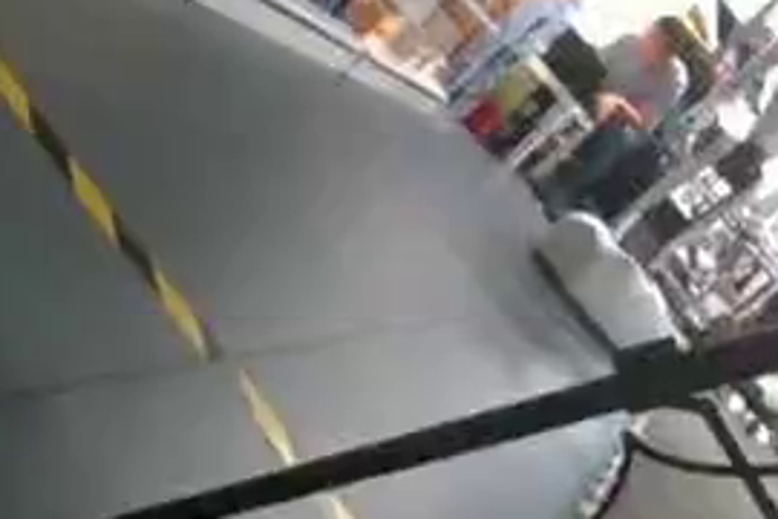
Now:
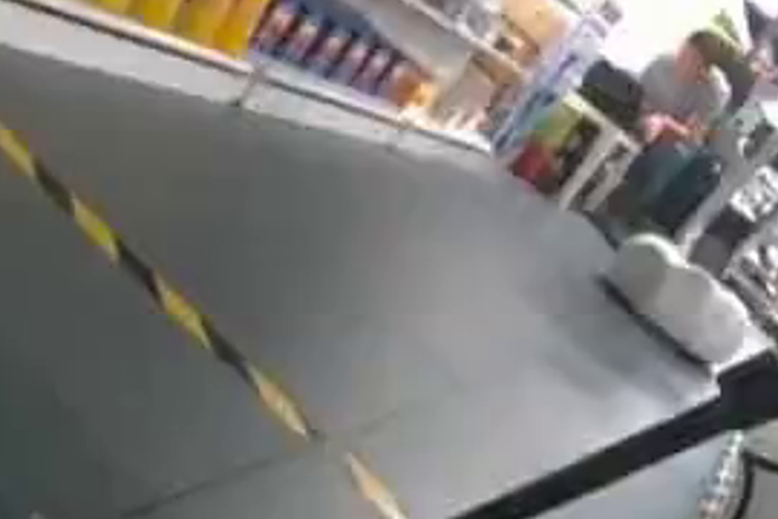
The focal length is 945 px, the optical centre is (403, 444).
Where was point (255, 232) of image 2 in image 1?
[185, 132]
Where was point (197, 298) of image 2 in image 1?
[111, 189]
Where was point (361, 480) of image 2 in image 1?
[253, 404]
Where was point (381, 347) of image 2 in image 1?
[298, 275]
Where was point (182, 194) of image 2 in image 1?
[114, 77]
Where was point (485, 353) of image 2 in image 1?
[403, 300]
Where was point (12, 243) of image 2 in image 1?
out of view
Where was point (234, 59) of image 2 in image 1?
out of view
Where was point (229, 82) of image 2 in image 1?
out of view
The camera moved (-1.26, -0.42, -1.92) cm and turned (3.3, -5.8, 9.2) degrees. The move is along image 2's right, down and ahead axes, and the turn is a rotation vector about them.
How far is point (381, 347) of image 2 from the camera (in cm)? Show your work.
In image 1: (298, 275)
Lens distortion: small
Corrected for the turn = (298, 275) rotated by (-3.3, 5.8, -9.2) degrees = (373, 343)
Disparity in x = 373 − 381 = -8 px, too small to triangulate
Depth ≈ 135.8 cm
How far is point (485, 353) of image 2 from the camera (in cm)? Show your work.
In image 1: (403, 300)
Lens distortion: small
Corrected for the turn = (403, 300) rotated by (-3.3, 5.8, -9.2) degrees = (480, 349)
Disparity in x = 480 − 485 = -5 px, too small to triangulate
Depth ≈ 165.0 cm
